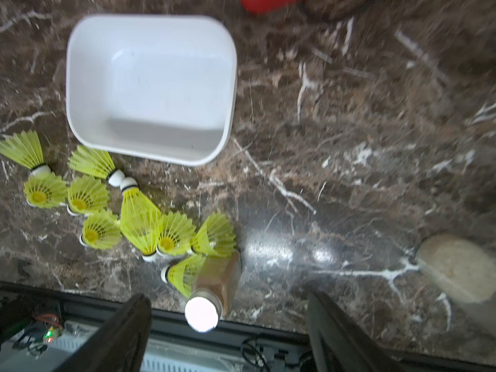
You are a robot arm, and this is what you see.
Query: Can I get the width of the shuttlecock at [214, 239], in cm? Return JSON.
Result: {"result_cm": 5.9}
Query: What distance is the shuttlecock at [214, 239] from the camera at, in cm? Return JSON.
Result: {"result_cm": 30.6}
